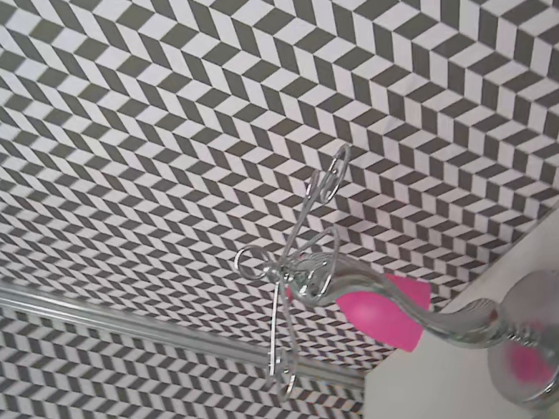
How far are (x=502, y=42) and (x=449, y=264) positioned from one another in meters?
0.308

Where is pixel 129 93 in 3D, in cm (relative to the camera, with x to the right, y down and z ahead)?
(-15.4, -10.7, 55.1)

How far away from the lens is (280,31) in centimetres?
47.6

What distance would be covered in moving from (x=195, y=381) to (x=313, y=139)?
0.544 metres

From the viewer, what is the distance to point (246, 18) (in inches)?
18.62

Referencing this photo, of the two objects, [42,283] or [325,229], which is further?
[42,283]

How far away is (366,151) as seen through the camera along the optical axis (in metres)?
0.560

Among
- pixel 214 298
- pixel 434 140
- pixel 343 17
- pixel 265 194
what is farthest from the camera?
pixel 214 298

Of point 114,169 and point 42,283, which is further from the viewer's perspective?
point 42,283

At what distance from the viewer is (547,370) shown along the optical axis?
0.436 m

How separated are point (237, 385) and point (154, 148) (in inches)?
19.65

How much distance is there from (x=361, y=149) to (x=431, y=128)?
78mm

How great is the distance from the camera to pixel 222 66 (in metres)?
0.513

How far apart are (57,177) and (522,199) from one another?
0.582 meters

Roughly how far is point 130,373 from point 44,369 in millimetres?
144

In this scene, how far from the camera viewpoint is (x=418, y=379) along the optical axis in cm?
68.8

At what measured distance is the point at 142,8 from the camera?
48.4 centimetres

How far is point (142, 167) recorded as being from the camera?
0.628 meters

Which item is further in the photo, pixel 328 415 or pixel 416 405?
pixel 328 415

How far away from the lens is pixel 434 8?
0.440 metres

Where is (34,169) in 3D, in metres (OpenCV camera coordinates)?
(-0.306, -0.040, 0.654)

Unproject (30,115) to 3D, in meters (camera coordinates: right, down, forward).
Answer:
(-0.276, -0.090, 0.593)

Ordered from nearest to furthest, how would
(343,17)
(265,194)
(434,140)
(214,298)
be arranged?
(343,17)
(434,140)
(265,194)
(214,298)
